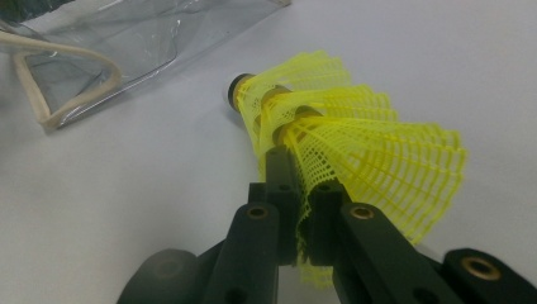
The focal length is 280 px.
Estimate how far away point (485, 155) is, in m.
0.142
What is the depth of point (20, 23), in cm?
36.1
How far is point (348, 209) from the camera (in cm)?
7.1
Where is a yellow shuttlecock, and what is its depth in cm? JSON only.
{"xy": [394, 161], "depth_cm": 11.5}
